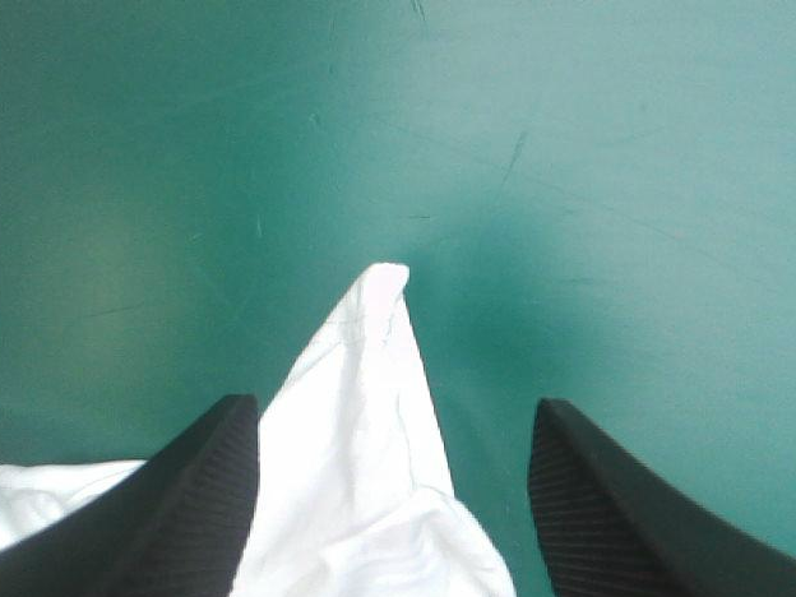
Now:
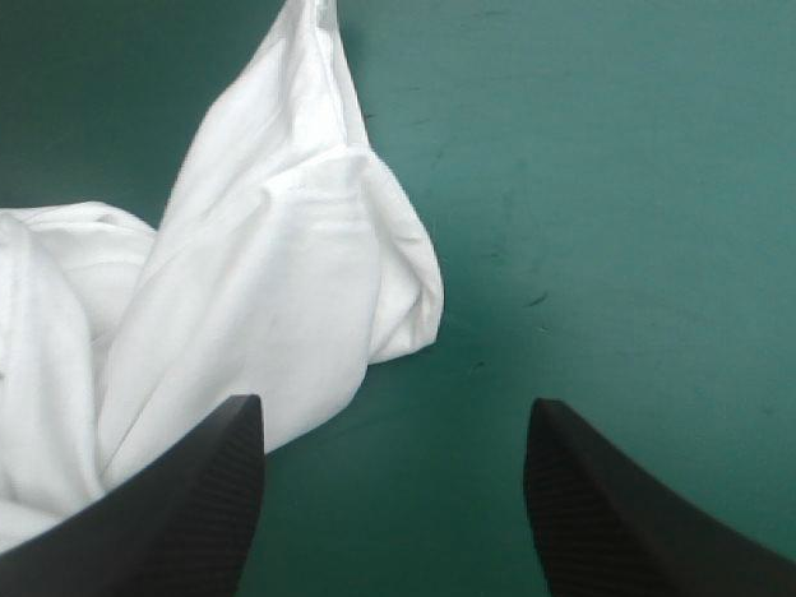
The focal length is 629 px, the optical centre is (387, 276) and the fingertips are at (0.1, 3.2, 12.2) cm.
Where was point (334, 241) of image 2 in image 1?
[398, 589]
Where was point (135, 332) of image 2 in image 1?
out of view
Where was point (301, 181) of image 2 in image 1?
[362, 548]
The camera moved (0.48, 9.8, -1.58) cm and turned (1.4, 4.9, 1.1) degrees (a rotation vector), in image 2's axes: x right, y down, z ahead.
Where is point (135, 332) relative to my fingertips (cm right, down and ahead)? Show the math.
In image 1: out of view, so can't triangulate
Estimated depth ≈ 18.7 cm
Right of the camera = (x - centre x) · depth / focal length = (135 - 387) · 18.7 / 629 = -7.5 cm
Down from the camera = (y - centre y) · depth / focal length = (332 - 276) · 18.7 / 629 = 1.7 cm
From the fingertips = (right, down, depth) - fingertips = (-7.5, 1.7, 18.7) - (0.1, 3.2, 12.2) = (-7.6, -1.5, 6.5) cm
Between the fingers? no
